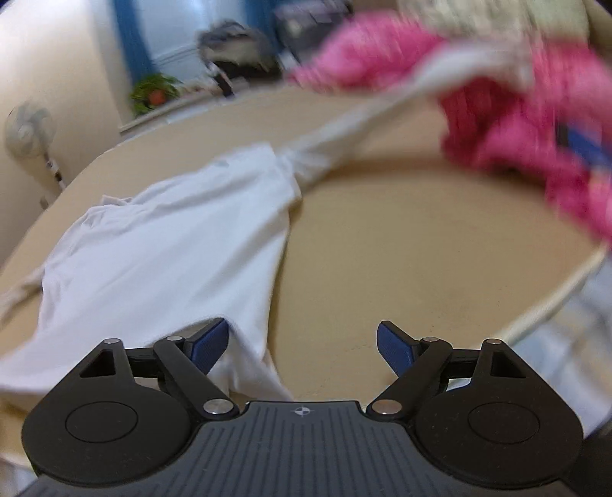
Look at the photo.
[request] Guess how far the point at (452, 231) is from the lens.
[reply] Approximately 28.8 cm.
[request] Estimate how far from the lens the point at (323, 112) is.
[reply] Approximately 82.1 cm.
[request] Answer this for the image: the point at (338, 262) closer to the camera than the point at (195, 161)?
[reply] Yes.
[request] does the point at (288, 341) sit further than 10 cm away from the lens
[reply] Yes.
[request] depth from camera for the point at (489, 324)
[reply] Approximately 19.3 cm.
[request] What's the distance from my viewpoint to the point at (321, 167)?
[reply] Approximately 40.2 cm.
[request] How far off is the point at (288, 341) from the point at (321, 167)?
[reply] Approximately 27.1 cm.
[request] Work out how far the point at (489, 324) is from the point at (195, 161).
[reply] Approximately 67.1 cm.
